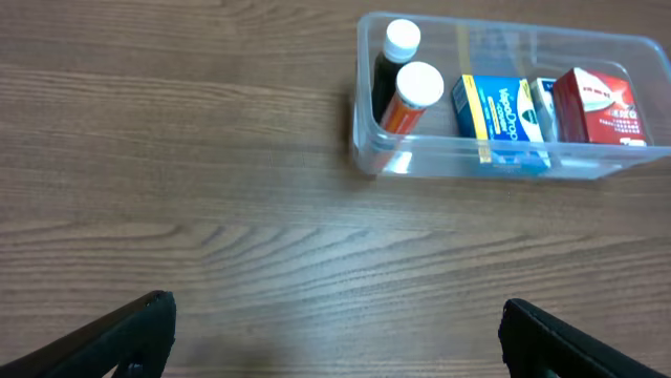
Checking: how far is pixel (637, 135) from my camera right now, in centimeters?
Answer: 33.7 centimeters
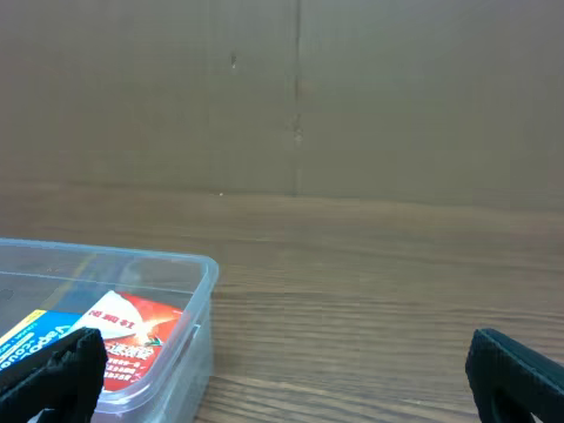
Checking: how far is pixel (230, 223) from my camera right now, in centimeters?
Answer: 56.5 centimeters
